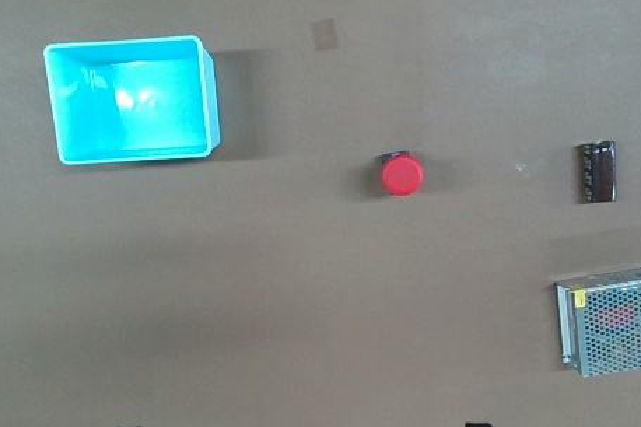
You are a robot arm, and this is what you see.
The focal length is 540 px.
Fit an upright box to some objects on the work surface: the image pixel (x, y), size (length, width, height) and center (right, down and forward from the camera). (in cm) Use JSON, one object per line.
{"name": "blue plastic bin", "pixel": [128, 100], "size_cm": [15.2, 11.1, 6.8], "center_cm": [-17.3, -10.9, 54.2]}

